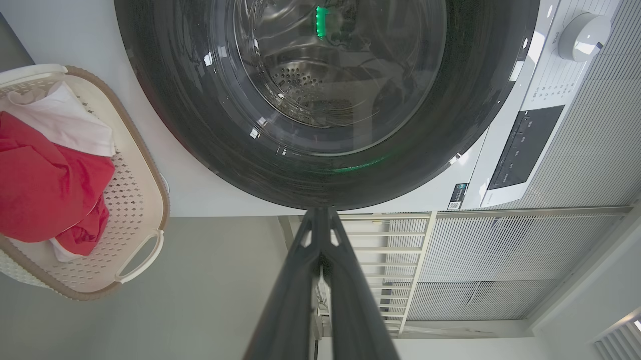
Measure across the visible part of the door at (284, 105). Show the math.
Actual size ~ 46.6 cm
Opposite edges: (152, 105), (502, 105)
Size in pixels = 502 - 152 = 350 px
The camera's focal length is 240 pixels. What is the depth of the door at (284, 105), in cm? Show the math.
Depth = focal length * actual size / size in pixels = 240 * 46.6 / 350 = 32.0 cm
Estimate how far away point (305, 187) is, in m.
0.411
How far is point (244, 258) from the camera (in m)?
1.116
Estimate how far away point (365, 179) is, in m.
0.399
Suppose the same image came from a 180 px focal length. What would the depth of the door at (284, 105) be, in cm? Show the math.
Depth = focal length * actual size / size in pixels = 180 * 46.6 / 350 = 24.0 cm
